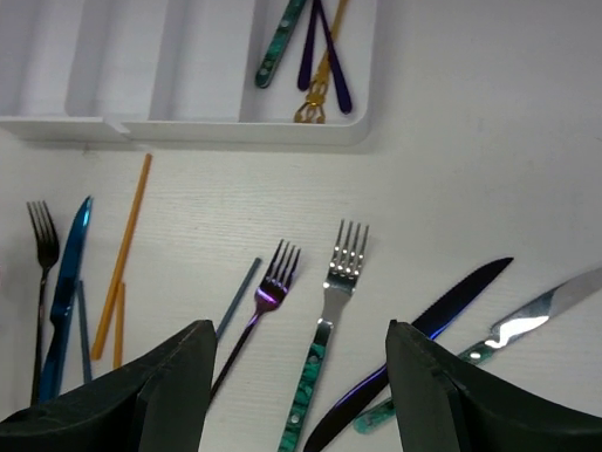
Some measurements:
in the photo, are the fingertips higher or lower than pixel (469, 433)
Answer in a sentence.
In the photo, the fingertips appear higher than pixel (469, 433).

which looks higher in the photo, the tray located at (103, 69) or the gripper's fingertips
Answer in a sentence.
The tray located at (103, 69) is higher in the photo.

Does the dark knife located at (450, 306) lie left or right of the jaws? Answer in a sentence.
To grasp the dark knife located at (450, 306), the jaws have to slide right.

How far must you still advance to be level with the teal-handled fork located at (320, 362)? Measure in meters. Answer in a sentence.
Along where the gripper points, the separation between its tips and the teal-handled fork located at (320, 362) is 0.093m.

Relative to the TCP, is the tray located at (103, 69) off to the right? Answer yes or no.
No

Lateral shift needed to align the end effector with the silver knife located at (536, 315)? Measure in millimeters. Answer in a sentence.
To line the gripper up with the silver knife located at (536, 315), it needs to move 173mm to the right.

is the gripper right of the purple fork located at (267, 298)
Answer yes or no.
Yes

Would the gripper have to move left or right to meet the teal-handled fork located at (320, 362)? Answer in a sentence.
For alignment with the teal-handled fork located at (320, 362), the direction of travel is right.

